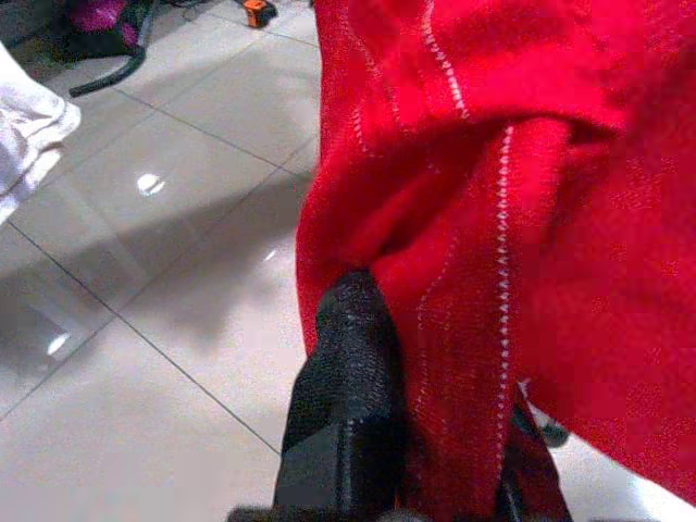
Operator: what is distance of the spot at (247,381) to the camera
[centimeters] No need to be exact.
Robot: 80
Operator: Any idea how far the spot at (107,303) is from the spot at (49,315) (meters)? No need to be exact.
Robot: 0.12
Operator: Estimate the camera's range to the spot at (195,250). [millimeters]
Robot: 957
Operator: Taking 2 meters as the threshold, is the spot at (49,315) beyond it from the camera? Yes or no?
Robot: No
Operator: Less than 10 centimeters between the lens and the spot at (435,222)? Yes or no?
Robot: Yes
